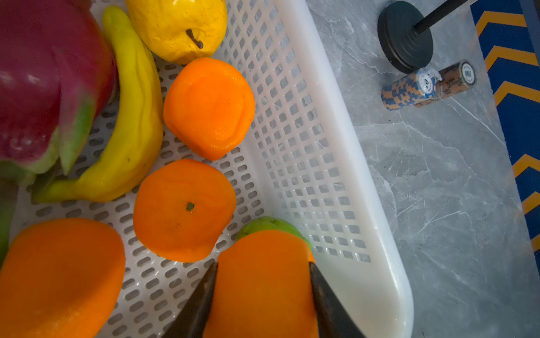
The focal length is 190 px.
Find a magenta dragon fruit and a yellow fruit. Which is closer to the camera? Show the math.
Magenta dragon fruit: pixel (44, 87), depth ~ 10.0 cm
Yellow fruit: pixel (178, 26), depth ~ 13.6 cm
Depths: 10.0 < 13.6
Closer: magenta dragon fruit
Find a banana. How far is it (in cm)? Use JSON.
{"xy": [131, 117], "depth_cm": 14.2}
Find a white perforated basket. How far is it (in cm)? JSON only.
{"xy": [350, 146], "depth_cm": 11.7}
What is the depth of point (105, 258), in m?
0.12
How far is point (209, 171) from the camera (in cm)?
14.4
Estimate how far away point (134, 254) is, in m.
0.16
